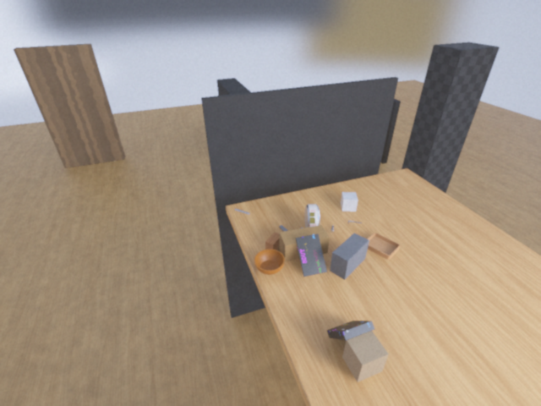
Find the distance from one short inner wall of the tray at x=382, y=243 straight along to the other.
78 mm
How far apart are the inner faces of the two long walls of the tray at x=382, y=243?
61 mm
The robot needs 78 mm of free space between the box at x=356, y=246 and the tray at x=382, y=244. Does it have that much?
no
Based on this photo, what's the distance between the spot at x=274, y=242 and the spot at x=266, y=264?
68 mm
